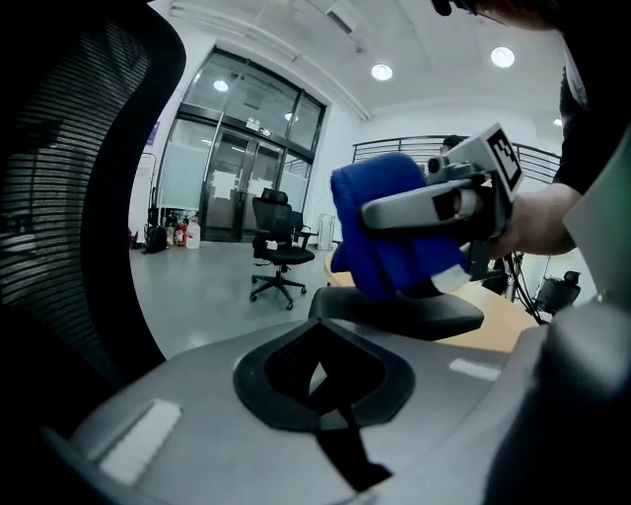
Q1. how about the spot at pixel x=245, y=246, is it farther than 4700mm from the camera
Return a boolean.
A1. False

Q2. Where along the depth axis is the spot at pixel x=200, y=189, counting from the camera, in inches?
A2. 92.8in

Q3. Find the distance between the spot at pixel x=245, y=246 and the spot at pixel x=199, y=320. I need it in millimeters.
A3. 2371mm

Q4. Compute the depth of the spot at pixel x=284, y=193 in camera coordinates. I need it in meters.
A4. 1.735m

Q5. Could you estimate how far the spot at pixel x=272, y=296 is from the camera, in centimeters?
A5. 149.1cm

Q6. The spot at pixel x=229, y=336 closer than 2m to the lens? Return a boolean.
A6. True

